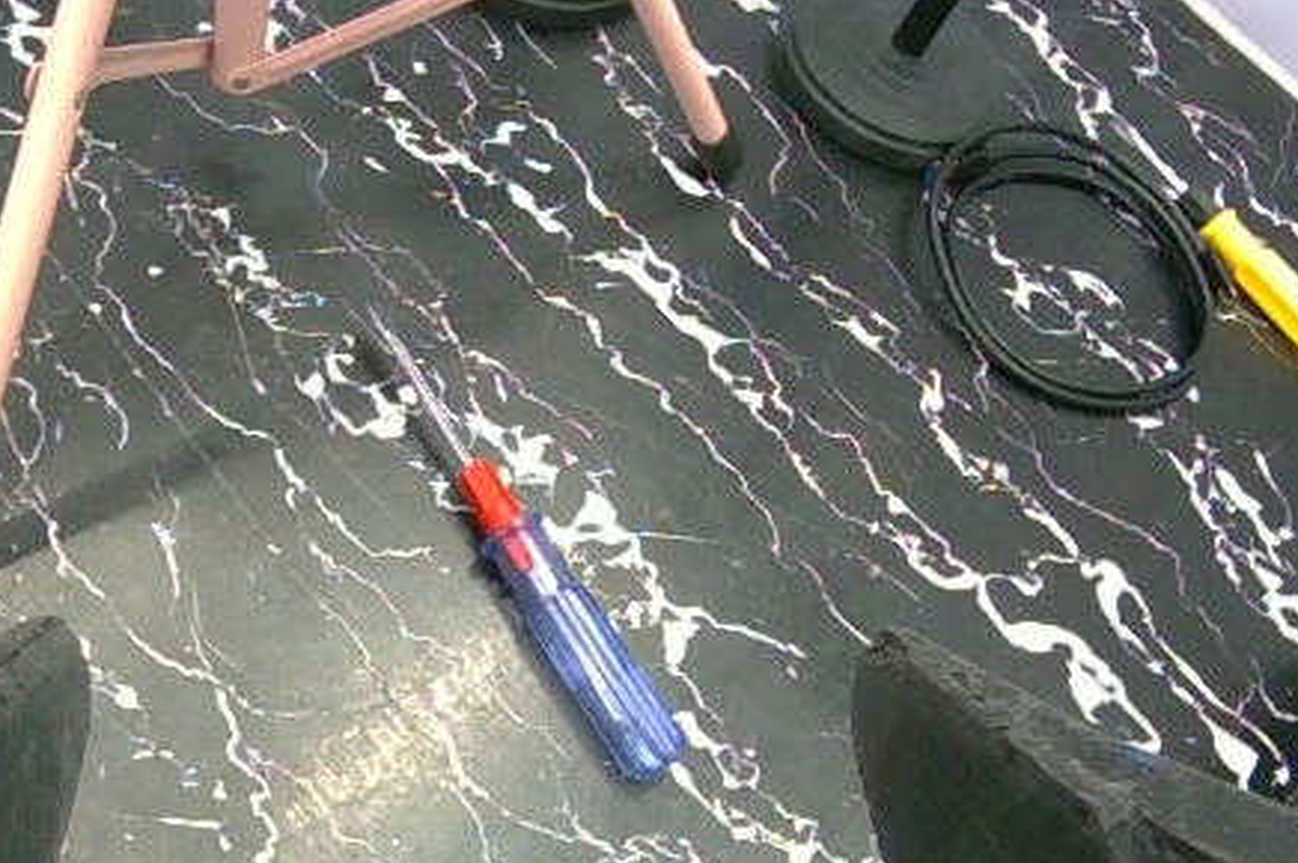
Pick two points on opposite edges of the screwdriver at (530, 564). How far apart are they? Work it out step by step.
Actual size ≈ 19.7 cm
Opposite edges: (369, 314), (663, 769)
Size in the image = √((663 − 369)² + (769 − 314)²) = 542 px
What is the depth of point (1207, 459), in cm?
54.5
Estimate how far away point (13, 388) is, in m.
0.440
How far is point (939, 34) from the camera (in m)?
0.602
